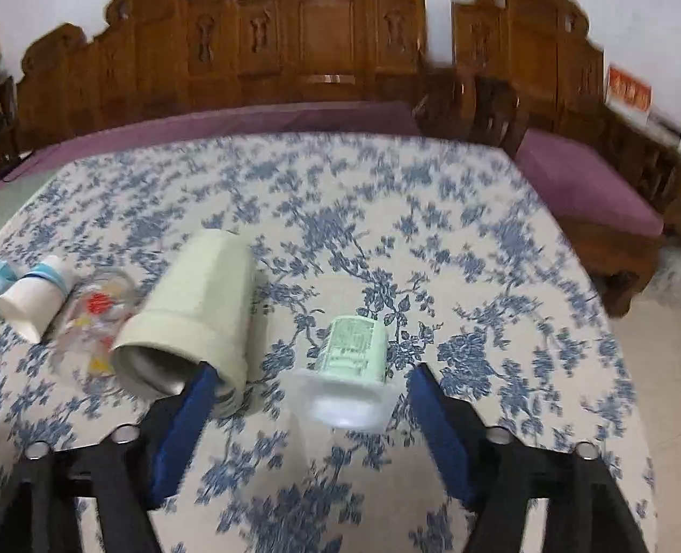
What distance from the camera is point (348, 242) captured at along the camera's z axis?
0.35 m

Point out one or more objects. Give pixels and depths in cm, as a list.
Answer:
- tumbler (196,320): 17.6 cm
- green-labelled cup (352,363): 19.3 cm

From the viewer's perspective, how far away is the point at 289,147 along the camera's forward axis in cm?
52.9

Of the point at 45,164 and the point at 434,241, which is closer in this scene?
the point at 434,241

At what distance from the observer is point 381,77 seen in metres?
1.02

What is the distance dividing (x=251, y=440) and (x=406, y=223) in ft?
0.94

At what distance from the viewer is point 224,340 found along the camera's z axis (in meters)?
0.18

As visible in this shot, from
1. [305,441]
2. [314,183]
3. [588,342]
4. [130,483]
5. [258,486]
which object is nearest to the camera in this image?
[130,483]

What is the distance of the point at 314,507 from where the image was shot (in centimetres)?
17.2

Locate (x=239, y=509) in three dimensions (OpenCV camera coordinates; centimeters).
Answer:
(-6.2, 15.0, 16.6)

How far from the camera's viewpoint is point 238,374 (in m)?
0.18

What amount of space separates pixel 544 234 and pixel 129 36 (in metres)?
1.59

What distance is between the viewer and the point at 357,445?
204 millimetres

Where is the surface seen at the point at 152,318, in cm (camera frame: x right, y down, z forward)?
(-10.7, 2.4, 16.7)

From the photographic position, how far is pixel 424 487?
18.1cm

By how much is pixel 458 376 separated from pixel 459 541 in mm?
128

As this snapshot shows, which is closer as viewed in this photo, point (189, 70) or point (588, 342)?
point (588, 342)

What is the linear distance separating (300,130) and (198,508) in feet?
3.02
